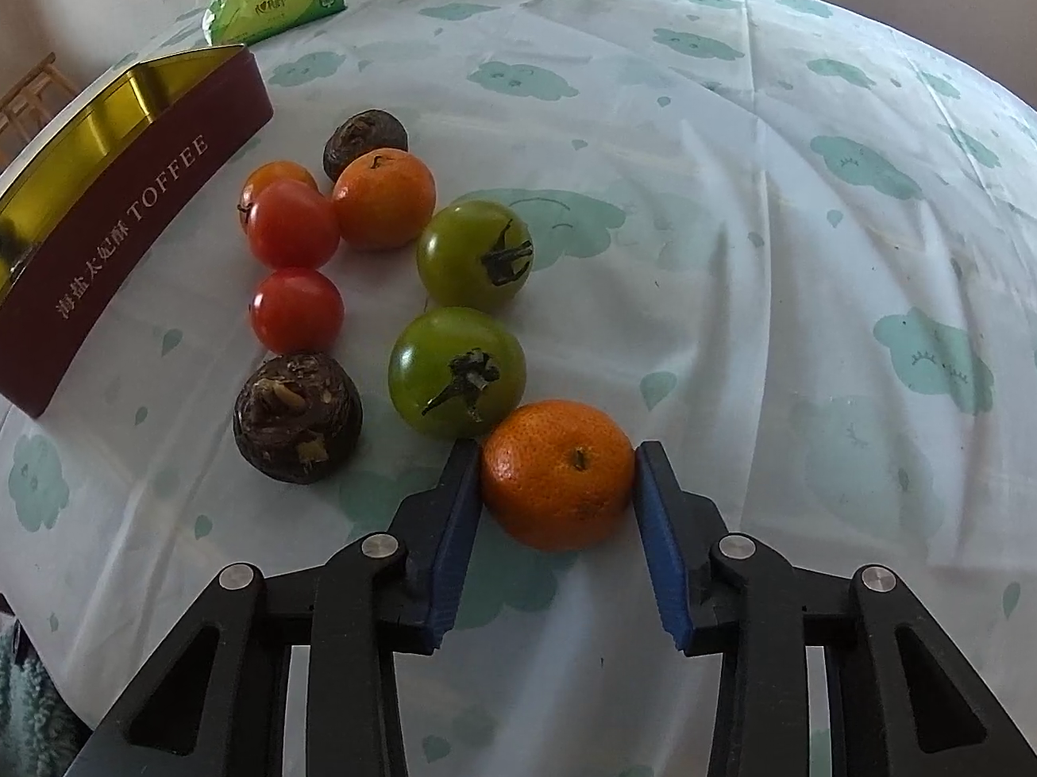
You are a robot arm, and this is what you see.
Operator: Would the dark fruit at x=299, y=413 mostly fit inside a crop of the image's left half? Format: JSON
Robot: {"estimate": "yes"}
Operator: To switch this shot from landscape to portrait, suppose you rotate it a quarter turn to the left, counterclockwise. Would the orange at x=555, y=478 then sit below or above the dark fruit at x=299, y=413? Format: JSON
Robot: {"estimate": "above"}
